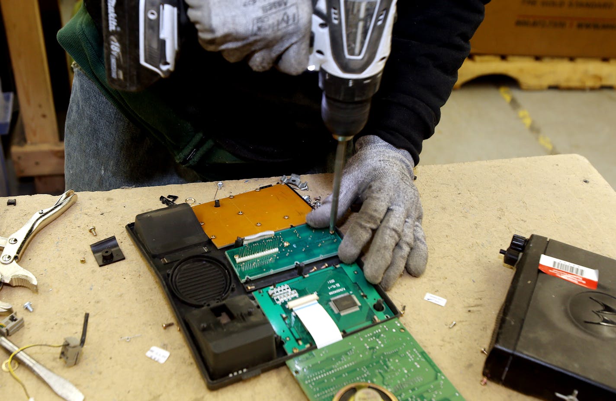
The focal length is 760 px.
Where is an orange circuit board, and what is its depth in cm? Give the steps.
Pixel: (252, 213)
Endpoints: (201, 223), (307, 203)
Span in the image = √((307 − 201)² + (223 − 203)²) = 108 px
Actual span ≈ 11.3 cm
Depth = focal length × actual span ÷ span in the image = 760 × 11.3 ÷ 108 = 79.5 cm
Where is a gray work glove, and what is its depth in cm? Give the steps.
Pixel: (380, 213)
Endpoints: (367, 135), (391, 286)
Span in the image = √((391 − 367)² + (286 − 135)²) = 153 px
Actual span ≈ 15.6 cm
Depth = focal length × actual span ÷ span in the image = 760 × 15.6 ÷ 153 = 77.5 cm
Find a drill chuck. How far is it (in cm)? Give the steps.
Pixel: (346, 103)
Endpoints: (338, 139), (352, 79)
Span in the image = √((352 − 338)² + (139 − 79)²) = 62 px
Actual span ≈ 5.5 cm
Depth = focal length × actual span ÷ span in the image = 760 × 5.5 ÷ 62 = 67.4 cm
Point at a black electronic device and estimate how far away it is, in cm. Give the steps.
Pixel: (233, 300)
Endpoints: (132, 238), (398, 315)
Span in the image = √((398 − 132)² + (315 − 238)²) = 277 px
Actual span ≈ 25.6 cm
Depth = focal length × actual span ÷ span in the image = 760 × 25.6 ÷ 277 = 70.2 cm
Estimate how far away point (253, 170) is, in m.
0.97
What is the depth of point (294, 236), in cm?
77.0
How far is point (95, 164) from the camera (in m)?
0.96
